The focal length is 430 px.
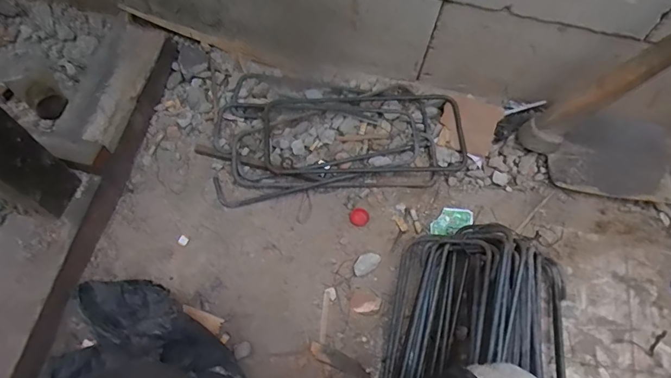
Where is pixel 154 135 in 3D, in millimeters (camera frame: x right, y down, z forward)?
(-315, -93, 752)

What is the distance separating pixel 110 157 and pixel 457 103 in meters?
0.61

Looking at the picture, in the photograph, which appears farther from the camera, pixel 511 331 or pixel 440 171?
pixel 440 171

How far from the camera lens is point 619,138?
780mm

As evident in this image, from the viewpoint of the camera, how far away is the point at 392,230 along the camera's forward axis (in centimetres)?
71.4

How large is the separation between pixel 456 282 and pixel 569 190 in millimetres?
275

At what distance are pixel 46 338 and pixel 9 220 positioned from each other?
19.3 cm

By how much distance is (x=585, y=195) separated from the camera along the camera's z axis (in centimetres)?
75.8

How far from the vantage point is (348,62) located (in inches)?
32.45

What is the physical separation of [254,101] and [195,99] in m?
0.11

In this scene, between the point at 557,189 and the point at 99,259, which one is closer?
the point at 99,259

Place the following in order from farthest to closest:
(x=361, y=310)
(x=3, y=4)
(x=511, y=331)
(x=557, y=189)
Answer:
(x=3, y=4), (x=557, y=189), (x=361, y=310), (x=511, y=331)

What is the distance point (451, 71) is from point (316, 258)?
0.42 m

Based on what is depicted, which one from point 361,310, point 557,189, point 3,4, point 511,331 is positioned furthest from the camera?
point 3,4

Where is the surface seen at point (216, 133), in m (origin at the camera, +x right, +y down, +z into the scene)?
(-0.210, -0.099, 0.764)

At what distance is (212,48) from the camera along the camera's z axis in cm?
85.0

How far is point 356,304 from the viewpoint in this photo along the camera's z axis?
66.2 centimetres

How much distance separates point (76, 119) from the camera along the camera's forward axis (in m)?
0.70

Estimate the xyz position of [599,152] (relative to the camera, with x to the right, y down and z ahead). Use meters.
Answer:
(0.476, -0.066, 0.777)

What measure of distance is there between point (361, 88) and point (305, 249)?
335 mm

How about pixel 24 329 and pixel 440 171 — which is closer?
pixel 24 329

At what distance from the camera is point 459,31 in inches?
28.38

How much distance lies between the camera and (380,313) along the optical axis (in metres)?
0.66
